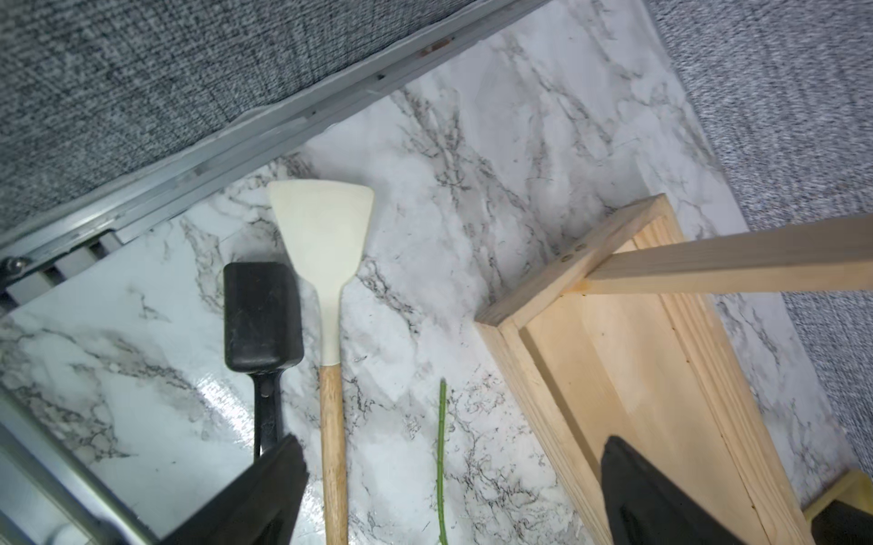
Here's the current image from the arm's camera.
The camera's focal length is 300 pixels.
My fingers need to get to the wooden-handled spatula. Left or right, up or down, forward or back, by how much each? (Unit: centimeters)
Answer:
Left by 9 centimetres, up by 3 centimetres, forward by 16 centimetres.
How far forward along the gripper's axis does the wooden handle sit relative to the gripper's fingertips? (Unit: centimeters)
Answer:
12 centimetres.
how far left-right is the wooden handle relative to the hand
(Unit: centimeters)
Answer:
Left by 9 centimetres.
